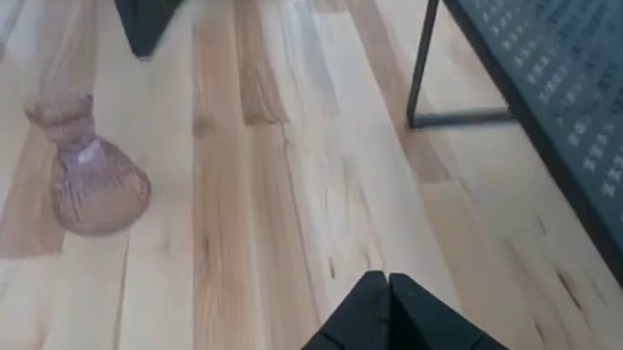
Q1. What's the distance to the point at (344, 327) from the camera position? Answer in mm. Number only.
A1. 74

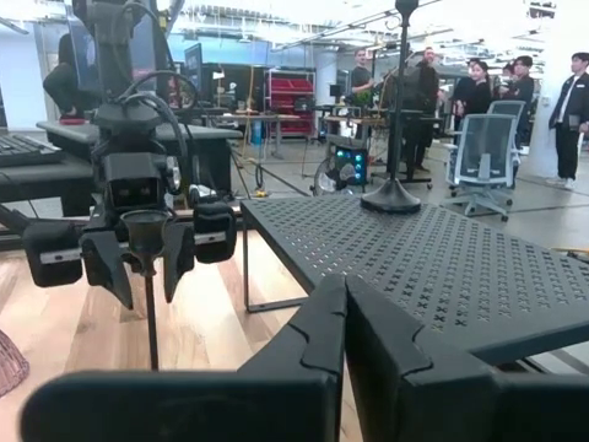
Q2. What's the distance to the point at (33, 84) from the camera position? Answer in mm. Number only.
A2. 4344

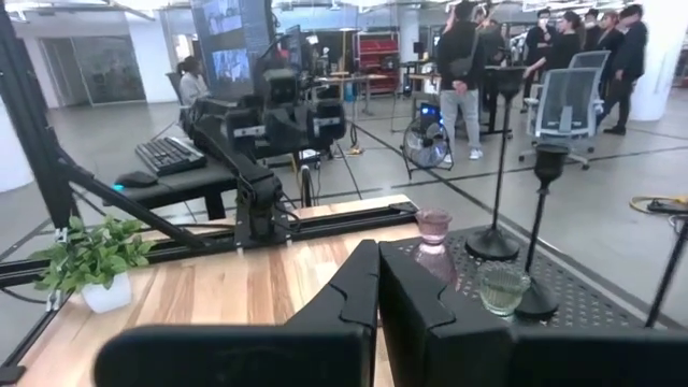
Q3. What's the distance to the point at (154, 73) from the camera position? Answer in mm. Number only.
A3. 4532

